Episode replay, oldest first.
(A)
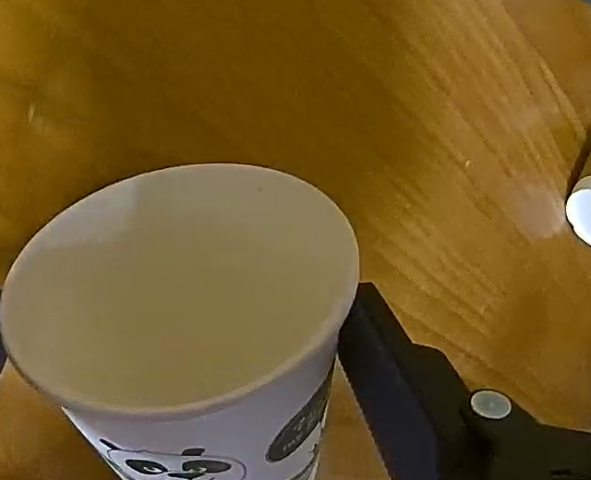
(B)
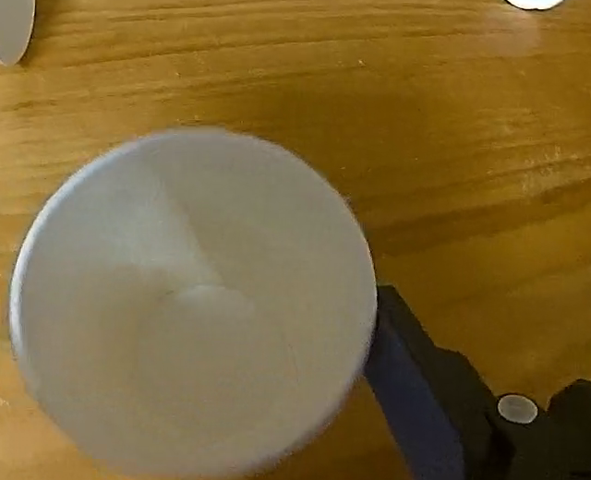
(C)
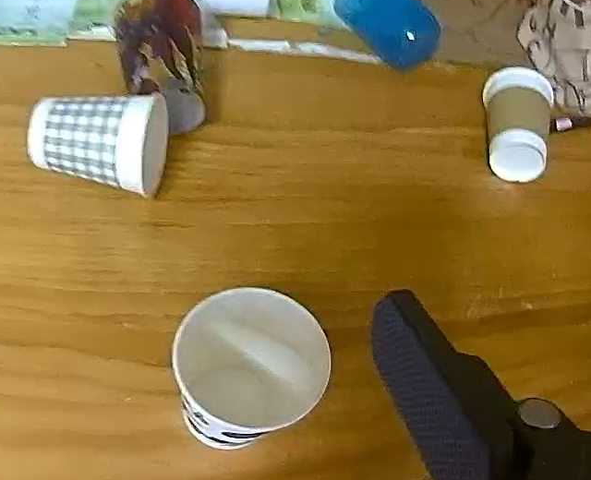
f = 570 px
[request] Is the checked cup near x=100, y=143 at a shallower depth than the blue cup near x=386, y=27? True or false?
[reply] true
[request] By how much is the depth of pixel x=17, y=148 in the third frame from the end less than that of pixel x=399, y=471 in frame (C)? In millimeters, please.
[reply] 200mm
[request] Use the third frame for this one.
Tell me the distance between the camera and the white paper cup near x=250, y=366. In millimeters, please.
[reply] 262mm
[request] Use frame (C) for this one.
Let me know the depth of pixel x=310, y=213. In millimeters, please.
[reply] 422mm
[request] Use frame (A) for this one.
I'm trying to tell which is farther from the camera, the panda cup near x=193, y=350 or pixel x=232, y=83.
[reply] pixel x=232, y=83
